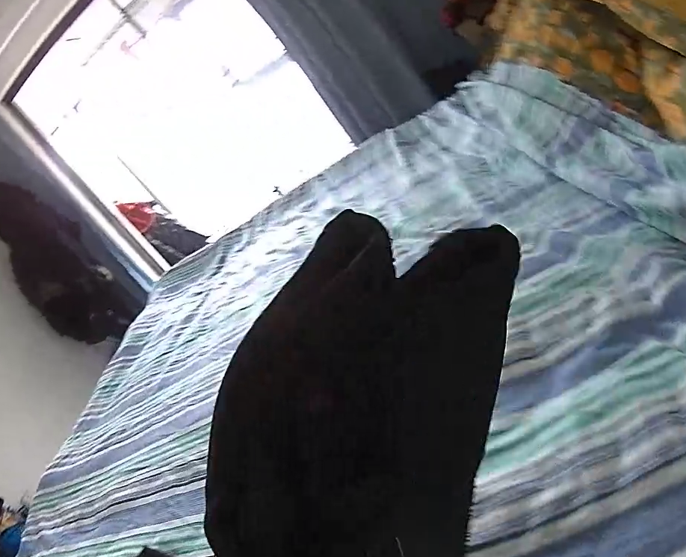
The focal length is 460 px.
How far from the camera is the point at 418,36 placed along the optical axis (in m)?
2.225

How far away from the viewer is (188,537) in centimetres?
51.9

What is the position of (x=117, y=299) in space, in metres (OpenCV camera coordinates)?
(-1.481, 0.094, 2.787)

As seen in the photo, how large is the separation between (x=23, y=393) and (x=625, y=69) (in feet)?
9.644

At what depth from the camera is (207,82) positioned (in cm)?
273.5

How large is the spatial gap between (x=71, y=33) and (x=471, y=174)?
303.5 cm

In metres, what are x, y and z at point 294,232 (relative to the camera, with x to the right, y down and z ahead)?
(-0.143, -0.141, 1.388)

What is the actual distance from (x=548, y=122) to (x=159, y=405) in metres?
0.990

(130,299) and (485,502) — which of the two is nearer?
(485,502)

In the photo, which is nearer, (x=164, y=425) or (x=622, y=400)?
(x=622, y=400)

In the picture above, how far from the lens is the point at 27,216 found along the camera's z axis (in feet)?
7.848

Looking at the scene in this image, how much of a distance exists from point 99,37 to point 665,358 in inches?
134.29

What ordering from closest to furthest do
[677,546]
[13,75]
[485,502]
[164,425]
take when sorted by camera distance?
[677,546] → [485,502] → [164,425] → [13,75]

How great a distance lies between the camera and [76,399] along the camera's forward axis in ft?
8.003

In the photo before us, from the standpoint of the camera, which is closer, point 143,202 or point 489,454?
point 489,454

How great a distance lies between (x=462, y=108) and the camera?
51.01 inches

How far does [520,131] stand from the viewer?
836mm

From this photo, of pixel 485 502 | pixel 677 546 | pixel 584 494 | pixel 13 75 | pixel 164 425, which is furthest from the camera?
pixel 13 75

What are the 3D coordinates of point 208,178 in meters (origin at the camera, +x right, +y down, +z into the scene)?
(-0.921, -0.733, 3.091)

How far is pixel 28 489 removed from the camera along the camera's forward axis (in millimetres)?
1806

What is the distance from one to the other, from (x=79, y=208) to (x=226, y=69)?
1.374m

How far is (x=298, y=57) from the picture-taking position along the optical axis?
2.215 m

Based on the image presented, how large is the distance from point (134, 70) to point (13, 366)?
6.818ft
